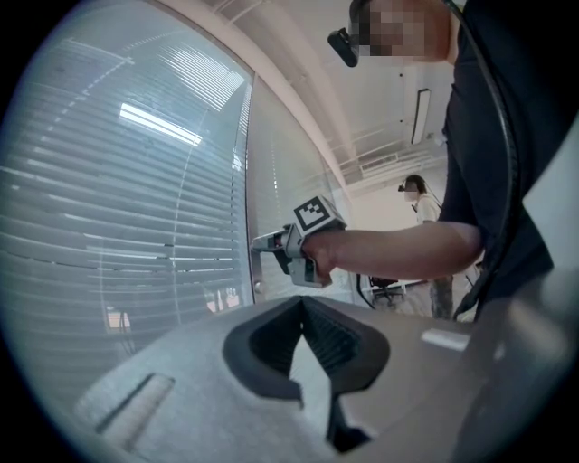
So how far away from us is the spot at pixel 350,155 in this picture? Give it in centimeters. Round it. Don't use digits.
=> Two hundred sixty-five centimetres
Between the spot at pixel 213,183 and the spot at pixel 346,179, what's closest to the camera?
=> The spot at pixel 213,183
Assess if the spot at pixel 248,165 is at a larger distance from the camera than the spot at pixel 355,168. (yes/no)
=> No
